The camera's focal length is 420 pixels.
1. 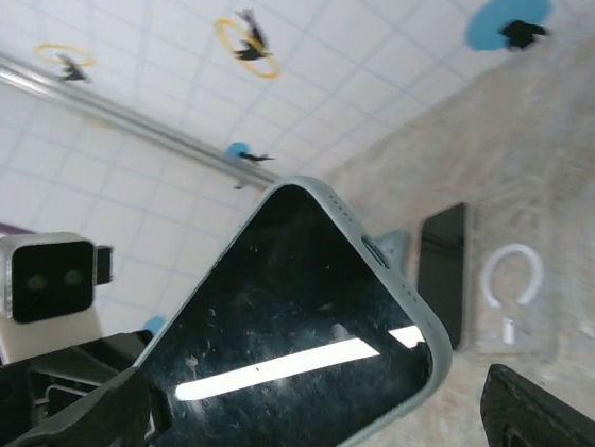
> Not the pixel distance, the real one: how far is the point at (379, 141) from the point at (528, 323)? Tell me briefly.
roughly 41.2 cm
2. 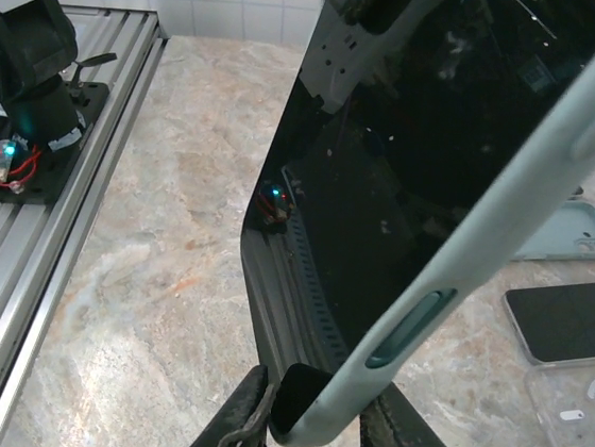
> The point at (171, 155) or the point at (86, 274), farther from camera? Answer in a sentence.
The point at (171, 155) is the farther one.
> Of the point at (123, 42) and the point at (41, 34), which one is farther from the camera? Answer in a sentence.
That's the point at (123, 42).
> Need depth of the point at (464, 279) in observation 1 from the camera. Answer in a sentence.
It's 36.8 cm away.
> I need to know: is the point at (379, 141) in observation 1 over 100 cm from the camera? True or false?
False.
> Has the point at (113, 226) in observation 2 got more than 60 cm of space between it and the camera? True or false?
False.
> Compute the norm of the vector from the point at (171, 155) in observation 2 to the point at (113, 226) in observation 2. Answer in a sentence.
I'd say 11.1 cm.
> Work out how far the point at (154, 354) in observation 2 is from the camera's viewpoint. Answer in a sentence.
Its depth is about 32.0 cm.
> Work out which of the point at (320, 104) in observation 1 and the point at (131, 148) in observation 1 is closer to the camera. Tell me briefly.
The point at (320, 104) in observation 1, I think.
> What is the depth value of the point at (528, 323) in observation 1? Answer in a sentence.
Its depth is about 30.3 cm.
